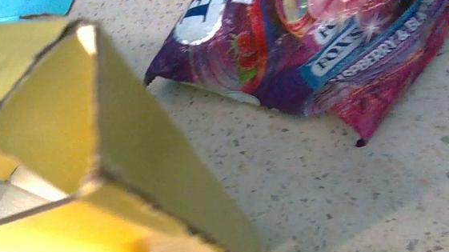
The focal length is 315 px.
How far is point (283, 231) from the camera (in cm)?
15.7
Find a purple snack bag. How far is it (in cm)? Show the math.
Location: (314, 42)
Edge pixels: (154, 58), (432, 58)
Span in pixels = 432 - 154 = 278 px
Actual span ≈ 14.3 cm
Depth = focal length * actual span / span in pixels = 315 * 14.3 / 278 = 16.2 cm
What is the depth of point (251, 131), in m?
0.183
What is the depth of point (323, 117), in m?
0.170
